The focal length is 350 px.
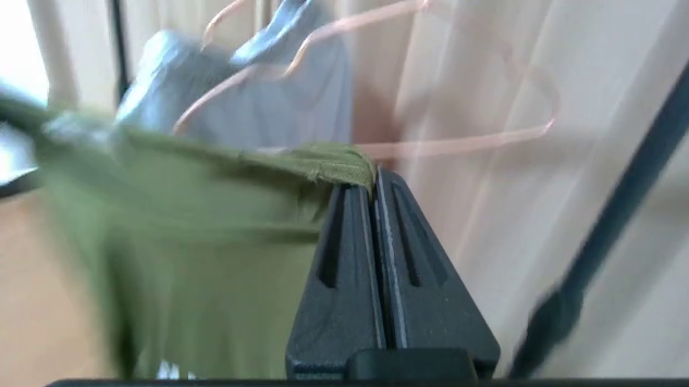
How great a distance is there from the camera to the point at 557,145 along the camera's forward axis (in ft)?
1.51

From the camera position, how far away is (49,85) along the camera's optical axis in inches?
37.86

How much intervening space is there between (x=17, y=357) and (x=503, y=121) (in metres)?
1.29

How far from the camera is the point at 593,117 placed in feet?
1.41

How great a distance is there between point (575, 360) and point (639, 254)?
0.22 meters

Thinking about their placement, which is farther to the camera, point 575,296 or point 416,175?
point 416,175

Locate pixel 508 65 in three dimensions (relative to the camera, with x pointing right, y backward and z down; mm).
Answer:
(212, -452, -166)

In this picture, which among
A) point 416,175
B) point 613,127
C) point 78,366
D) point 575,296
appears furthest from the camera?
point 78,366

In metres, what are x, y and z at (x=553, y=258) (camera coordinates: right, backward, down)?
(0.310, -0.520, 0.096)

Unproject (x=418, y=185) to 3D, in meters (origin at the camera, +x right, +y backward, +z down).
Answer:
(0.124, -0.591, -0.014)

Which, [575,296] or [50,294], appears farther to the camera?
[50,294]

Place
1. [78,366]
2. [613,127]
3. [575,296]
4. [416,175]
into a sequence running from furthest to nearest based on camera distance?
[78,366] → [416,175] → [613,127] → [575,296]

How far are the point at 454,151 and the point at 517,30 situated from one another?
0.18m

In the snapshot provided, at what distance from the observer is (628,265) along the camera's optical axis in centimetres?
48.5

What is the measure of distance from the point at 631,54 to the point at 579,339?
1.422 feet

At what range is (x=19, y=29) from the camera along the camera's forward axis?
900 mm

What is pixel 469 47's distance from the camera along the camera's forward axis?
464 mm

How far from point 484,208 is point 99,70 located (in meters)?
0.91

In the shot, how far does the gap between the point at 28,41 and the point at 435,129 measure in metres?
1.08

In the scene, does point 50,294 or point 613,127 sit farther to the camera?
point 50,294

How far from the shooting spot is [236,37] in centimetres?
62.5

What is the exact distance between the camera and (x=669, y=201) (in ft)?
1.43

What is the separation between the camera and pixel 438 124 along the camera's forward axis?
0.53m
